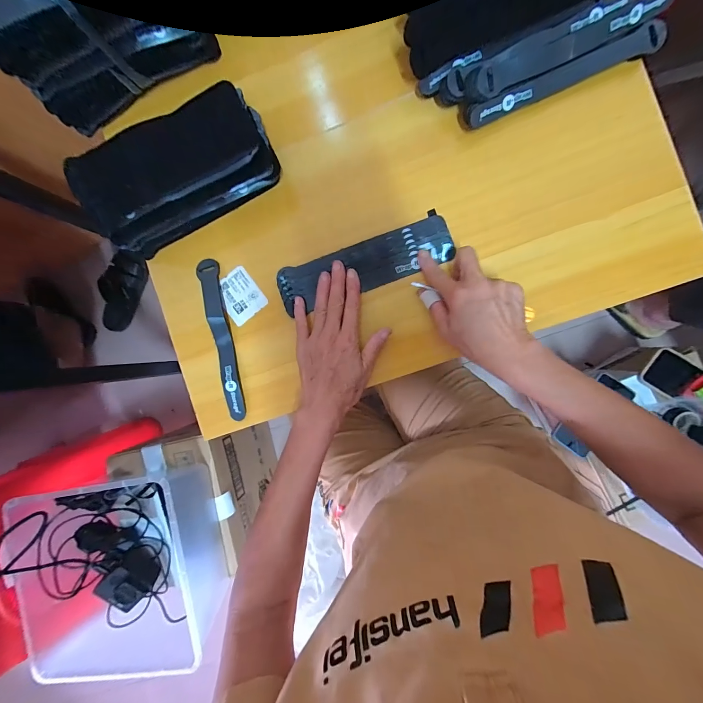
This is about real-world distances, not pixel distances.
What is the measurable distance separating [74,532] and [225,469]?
278mm

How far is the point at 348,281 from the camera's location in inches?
14.22

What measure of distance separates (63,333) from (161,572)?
69.2 centimetres

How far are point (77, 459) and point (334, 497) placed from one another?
1.034 m

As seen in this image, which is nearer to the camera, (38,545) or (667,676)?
(667,676)

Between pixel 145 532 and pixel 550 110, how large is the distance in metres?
0.943

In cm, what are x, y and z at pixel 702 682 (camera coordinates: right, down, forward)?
(14.4, 13.6, 13.2)

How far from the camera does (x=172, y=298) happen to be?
0.407m

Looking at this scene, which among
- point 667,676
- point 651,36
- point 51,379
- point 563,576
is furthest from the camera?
point 51,379

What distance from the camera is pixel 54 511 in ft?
1.867

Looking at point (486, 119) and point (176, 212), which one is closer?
point (486, 119)

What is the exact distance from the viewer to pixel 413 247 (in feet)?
1.182

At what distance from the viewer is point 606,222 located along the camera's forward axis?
0.338m

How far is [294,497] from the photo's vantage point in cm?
31.9

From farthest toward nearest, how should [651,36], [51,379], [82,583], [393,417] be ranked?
[51,379] > [82,583] > [393,417] > [651,36]

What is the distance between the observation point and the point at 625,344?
0.782 metres

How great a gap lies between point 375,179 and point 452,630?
408 mm

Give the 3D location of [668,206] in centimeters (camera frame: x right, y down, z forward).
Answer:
(32.4, -14.8, 32.9)

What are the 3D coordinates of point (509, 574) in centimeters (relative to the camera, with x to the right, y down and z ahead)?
(10.0, 14.0, 20.2)

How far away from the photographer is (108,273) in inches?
36.77

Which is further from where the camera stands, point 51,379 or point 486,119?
point 51,379

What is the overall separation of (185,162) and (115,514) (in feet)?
2.339

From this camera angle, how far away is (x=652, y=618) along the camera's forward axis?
15.6cm
